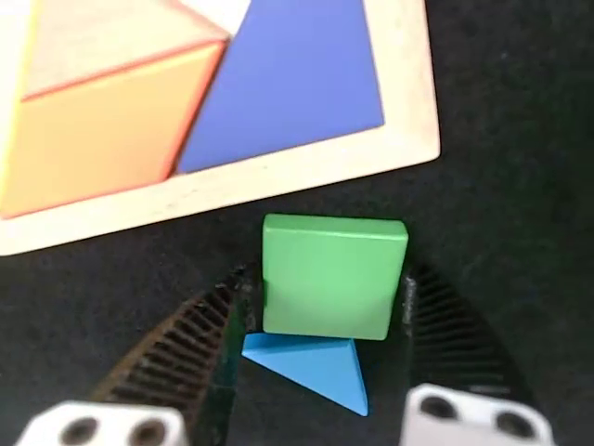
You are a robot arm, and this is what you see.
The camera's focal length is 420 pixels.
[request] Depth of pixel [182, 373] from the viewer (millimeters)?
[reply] About 86 millimetres.
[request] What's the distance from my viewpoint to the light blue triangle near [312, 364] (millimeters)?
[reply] About 122 millimetres.
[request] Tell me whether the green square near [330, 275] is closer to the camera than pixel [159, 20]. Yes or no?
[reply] No.
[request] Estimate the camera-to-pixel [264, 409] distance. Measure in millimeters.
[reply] About 148 millimetres.
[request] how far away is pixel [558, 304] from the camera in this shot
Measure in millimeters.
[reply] About 110 millimetres.
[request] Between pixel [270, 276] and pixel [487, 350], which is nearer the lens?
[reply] Pixel [487, 350].
